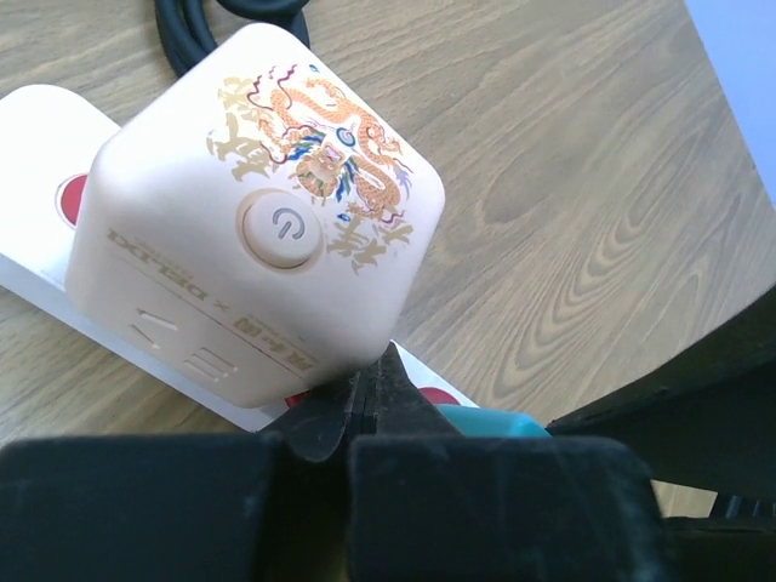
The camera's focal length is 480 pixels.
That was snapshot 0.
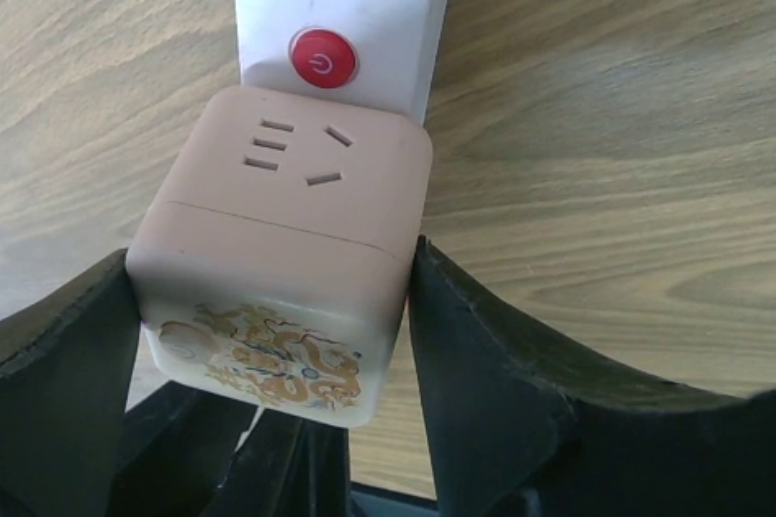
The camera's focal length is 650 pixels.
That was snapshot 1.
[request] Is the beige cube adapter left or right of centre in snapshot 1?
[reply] left
